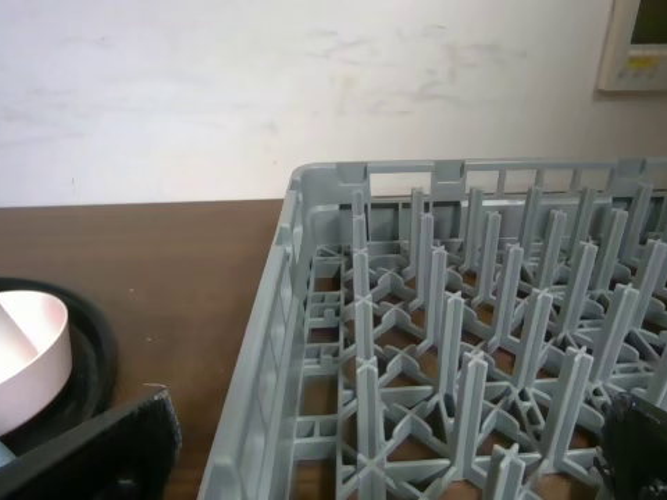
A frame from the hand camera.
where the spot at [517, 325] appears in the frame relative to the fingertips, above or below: above
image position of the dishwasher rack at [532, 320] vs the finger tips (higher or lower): higher
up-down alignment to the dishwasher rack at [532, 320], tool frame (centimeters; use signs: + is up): -8.1
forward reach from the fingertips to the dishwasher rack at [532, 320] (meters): 0.158
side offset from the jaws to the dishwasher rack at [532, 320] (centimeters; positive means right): 8.6
